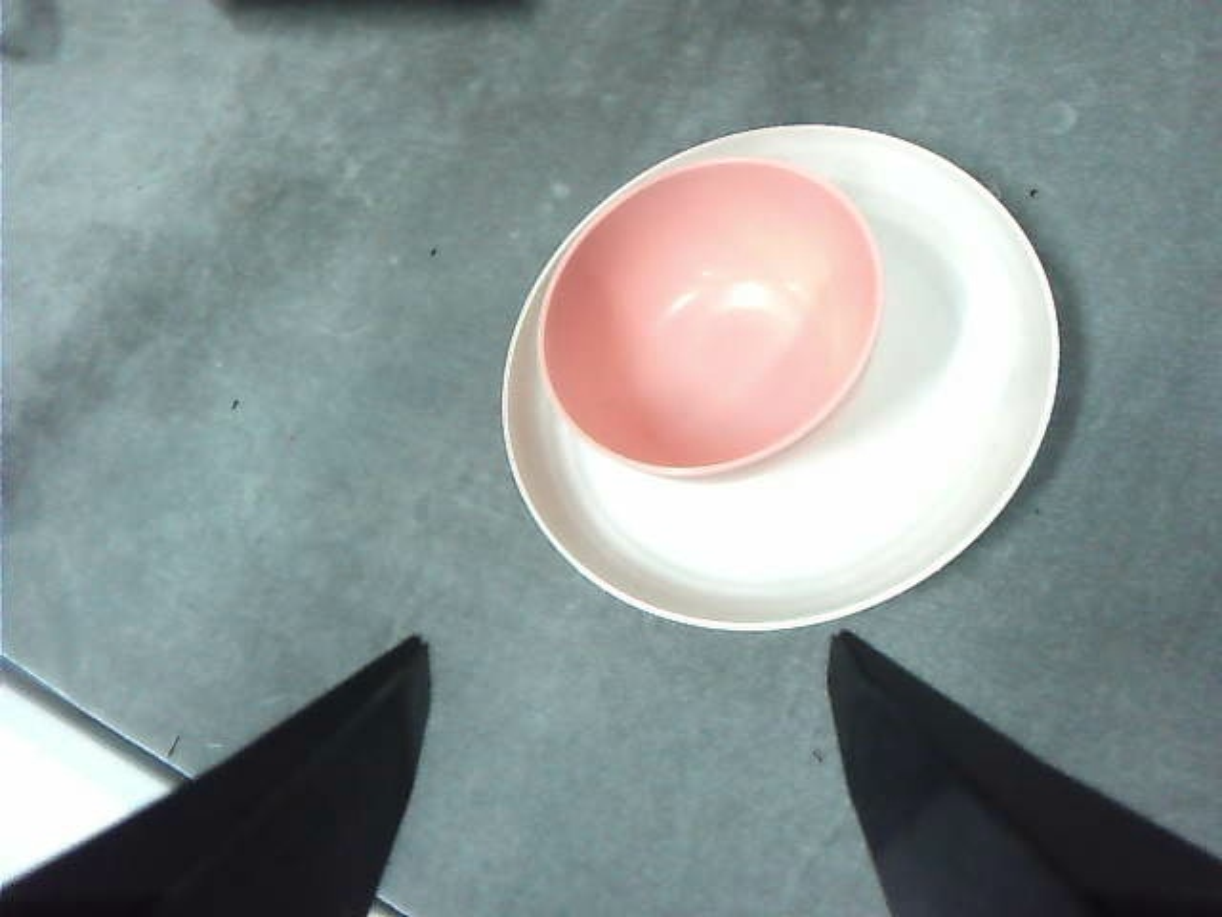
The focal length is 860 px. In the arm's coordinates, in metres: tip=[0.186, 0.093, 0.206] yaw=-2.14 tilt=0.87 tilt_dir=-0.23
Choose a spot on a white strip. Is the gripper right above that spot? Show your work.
White strip: at (58, 784)
Where the gripper would land: (831, 776)
Offset right in the image ≈ -0.324 m
Offset up in the image ≈ 0.000 m
Image right, in the arm's axes = (cos(yaw), sin(yaw)) = (cos(-2.14), sin(-2.14)) = (-0.539, -0.842)
Image up, in the arm's axes = (-sin(yaw), cos(yaw)) = (0.842, -0.539)
Move = offset right · image right + offset up · image up = -0.324 · (-0.539, -0.842) + 0.000 · (0.842, -0.539) = (0.175, 0.273) m
Target = tip + move = (0.186, 0.093) + (0.175, 0.273) = (0.361, 0.366) m
Distance to move = √(0.175² + 0.273²) = 0.324 m
Lined up (within 0.02 m)? 0.324 ≥ 0.02, so no
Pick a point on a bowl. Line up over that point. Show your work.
Bowl: at (711, 316)
Where the gripper would land: (831, 776)
Offset right in the image ≈ -0.031 m
Offset up in the image ≈ 0.176 m
Image right, in the arm's axes = (cos(yaw), sin(yaw)) = (cos(-2.14), sin(-2.14)) = (-0.539, -0.842)
Image up, in the arm's axes = (-sin(yaw), cos(yaw)) = (0.842, -0.539)
Move = offset right · image right + offset up · image up = -0.031 · (-0.539, -0.842) + 0.176 · (0.842, -0.539) = (0.165, -0.069) m
Target = tip + move = (0.186, 0.093) + (0.165, -0.069) = (0.351, 0.024) m
Distance to move = √(0.165² + (-0.069)²) = 0.179 m
Lined up to begin with (within 0.02 m)? 0.179 ≥ 0.02, so no
